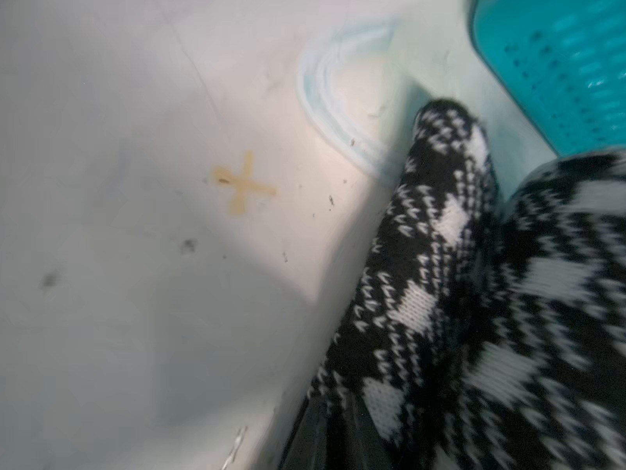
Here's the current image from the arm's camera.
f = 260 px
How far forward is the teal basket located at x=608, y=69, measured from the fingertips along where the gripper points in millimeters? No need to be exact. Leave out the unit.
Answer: 99
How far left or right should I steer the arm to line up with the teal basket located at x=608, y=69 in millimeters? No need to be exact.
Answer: right 141
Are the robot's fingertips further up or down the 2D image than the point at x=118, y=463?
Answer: up
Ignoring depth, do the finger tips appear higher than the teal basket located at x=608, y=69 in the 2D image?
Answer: no
